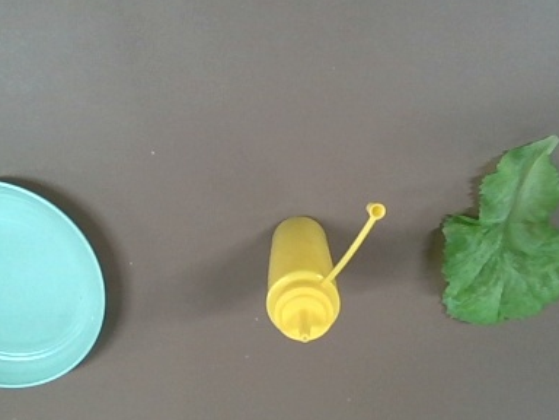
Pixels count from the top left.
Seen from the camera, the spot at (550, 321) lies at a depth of 51.8 centimeters.
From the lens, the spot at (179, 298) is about 51.2 centimeters away.
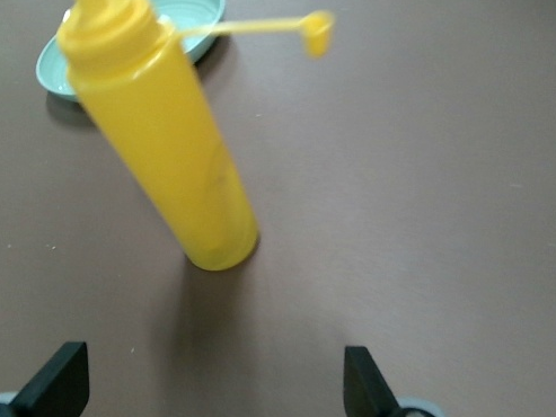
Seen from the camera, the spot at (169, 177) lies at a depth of 19.0 centimeters.
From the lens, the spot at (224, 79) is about 37.0 centimeters away.
